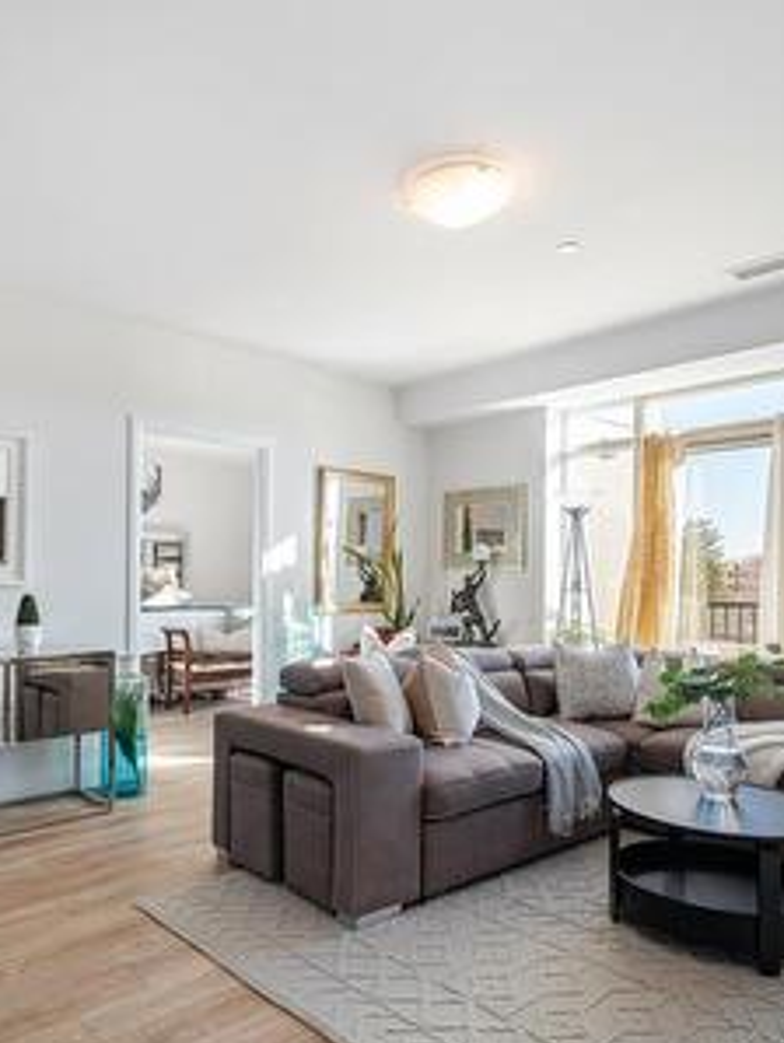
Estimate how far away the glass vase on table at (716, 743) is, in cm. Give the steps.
Opposite edges: (722, 698), (714, 802)
True size ≈ 38.2 cm
Size in pixels = √((722 − 714)² + (802 − 698)²) = 104 px
Focal length ≈ 740 px
Depth = focal length × true size ÷ size in pixels = 740 × 38.2 ÷ 104 = 271.8 cm
